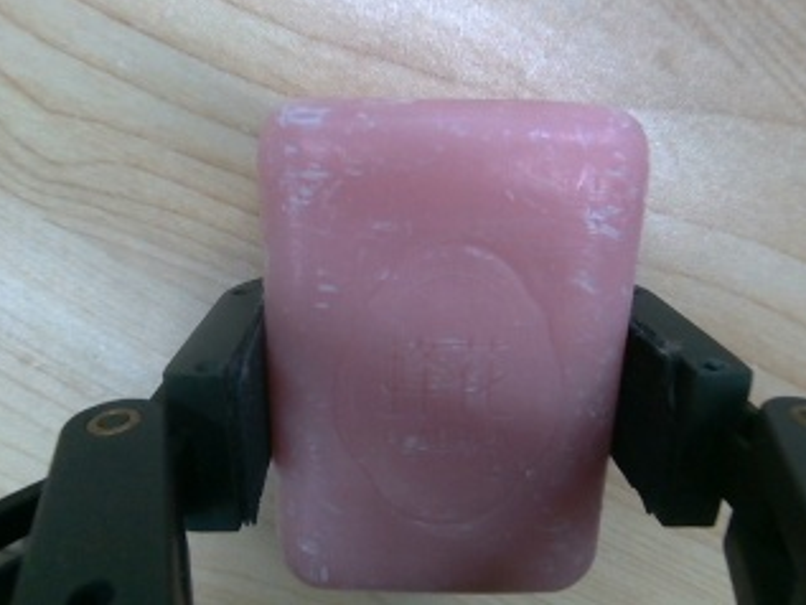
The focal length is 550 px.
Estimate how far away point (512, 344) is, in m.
0.069
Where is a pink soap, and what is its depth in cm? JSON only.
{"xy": [451, 207], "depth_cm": 6.4}
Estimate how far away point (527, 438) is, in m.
0.073
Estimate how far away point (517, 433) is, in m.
0.072
